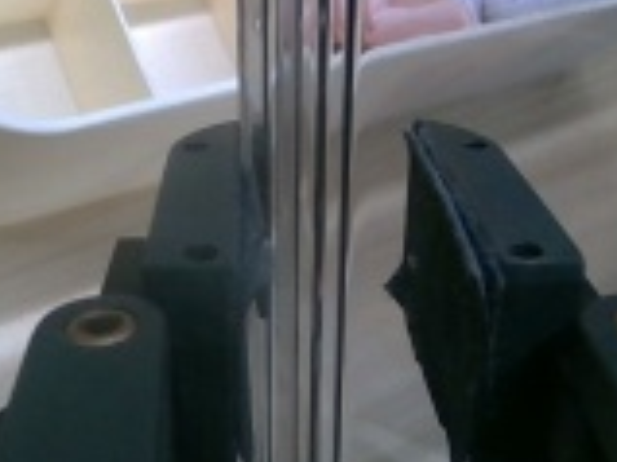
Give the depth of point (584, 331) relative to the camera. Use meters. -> 0.075 meters
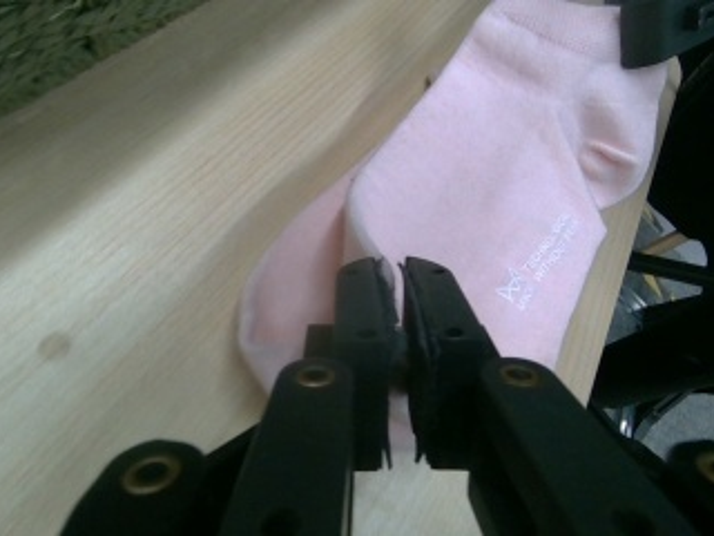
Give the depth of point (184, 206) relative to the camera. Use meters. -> 0.131 meters
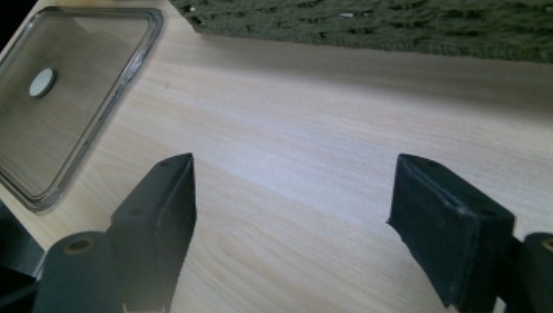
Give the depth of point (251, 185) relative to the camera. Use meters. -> 0.181 meters
